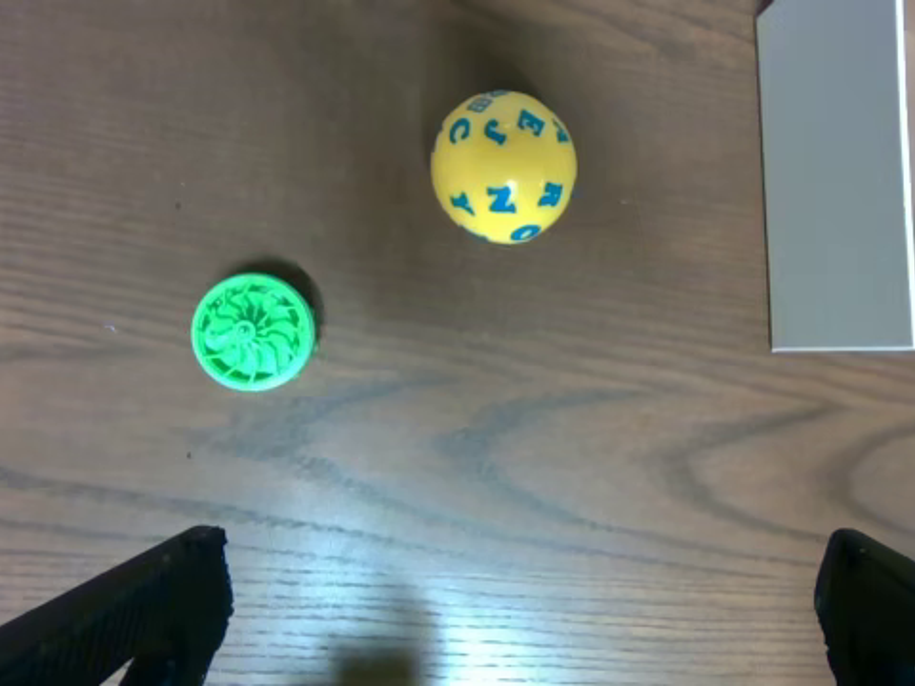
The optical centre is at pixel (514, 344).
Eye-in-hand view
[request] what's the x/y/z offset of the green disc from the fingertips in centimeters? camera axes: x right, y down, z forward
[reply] (-11.3, -4.3, 17.4)
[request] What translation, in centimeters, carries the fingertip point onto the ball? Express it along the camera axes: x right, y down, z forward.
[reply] (-0.4, -10.7, 15.5)
